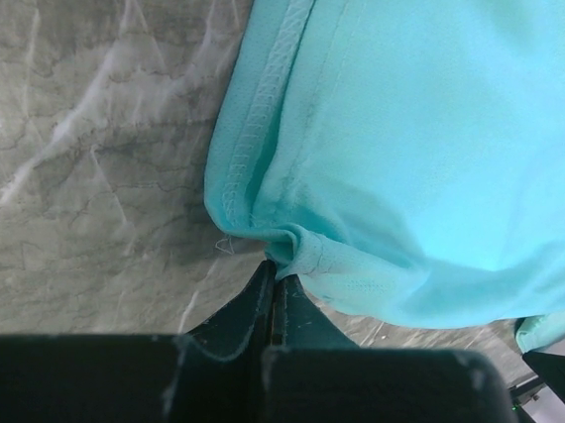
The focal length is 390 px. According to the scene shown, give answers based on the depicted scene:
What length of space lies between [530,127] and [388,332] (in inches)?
5.93

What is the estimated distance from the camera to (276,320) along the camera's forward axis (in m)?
0.091

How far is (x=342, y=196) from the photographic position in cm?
16.2

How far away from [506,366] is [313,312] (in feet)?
1.559

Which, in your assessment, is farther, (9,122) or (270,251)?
(270,251)

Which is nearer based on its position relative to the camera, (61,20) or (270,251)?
(61,20)

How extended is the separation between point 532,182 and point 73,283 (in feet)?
0.768

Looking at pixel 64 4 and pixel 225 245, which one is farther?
pixel 225 245

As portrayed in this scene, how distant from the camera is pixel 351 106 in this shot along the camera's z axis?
0.140 m

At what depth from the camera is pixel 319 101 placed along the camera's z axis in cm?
13.3

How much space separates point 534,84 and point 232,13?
0.143m

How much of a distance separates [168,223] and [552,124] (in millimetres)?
191

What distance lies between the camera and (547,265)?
0.280m

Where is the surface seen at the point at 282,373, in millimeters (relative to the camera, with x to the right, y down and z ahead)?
(0, 14, 32)

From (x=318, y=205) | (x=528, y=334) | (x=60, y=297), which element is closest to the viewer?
(x=60, y=297)

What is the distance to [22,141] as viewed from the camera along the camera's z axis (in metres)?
0.101

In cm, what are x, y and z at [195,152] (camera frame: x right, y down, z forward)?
(-2.7, -1.8, 12.3)

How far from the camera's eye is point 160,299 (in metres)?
0.152

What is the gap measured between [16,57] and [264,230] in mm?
85

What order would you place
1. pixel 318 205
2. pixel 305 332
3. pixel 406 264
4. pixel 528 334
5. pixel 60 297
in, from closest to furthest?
1. pixel 305 332
2. pixel 60 297
3. pixel 318 205
4. pixel 406 264
5. pixel 528 334

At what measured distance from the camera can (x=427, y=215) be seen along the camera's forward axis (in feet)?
0.634

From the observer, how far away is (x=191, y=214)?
0.136 metres

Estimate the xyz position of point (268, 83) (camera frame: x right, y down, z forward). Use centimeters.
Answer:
(-0.4, -3.9, 12.1)
